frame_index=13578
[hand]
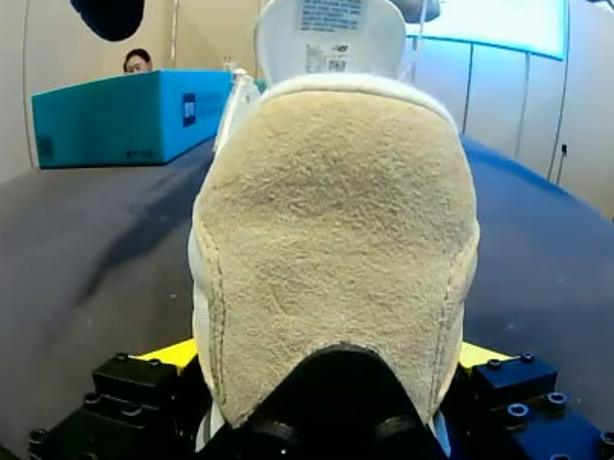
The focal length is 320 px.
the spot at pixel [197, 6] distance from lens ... 84.8 inches.
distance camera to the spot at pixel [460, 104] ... 76.2 inches.
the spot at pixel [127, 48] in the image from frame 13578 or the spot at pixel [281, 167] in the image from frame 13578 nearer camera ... The spot at pixel [281, 167] in the image from frame 13578.
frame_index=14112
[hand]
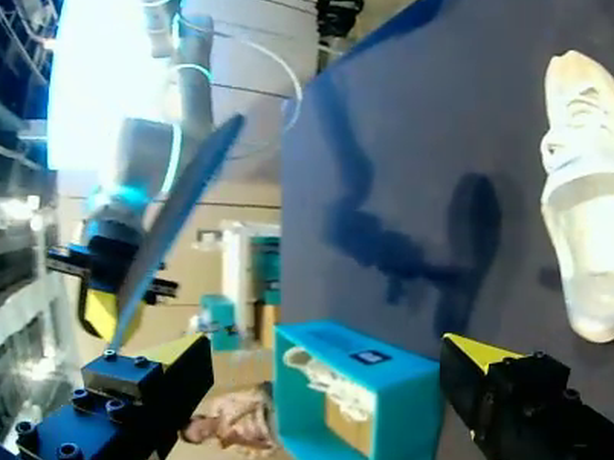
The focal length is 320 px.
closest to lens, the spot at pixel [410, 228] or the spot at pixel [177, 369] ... The spot at pixel [177, 369].
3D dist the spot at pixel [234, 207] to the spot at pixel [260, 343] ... 37.4 inches.
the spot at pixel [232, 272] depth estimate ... 74.6 inches.
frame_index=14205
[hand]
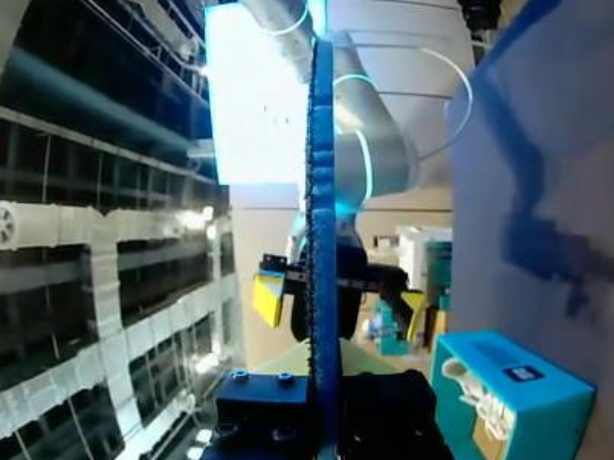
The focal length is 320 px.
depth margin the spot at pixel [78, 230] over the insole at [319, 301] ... 124.3 inches.
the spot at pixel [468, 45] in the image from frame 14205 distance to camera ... 76.3 inches.
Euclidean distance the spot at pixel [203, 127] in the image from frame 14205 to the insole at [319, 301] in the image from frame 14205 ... 241.3 inches.
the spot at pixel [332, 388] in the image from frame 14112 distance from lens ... 21.1 inches.
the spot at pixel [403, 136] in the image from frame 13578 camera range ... 2.6 inches.
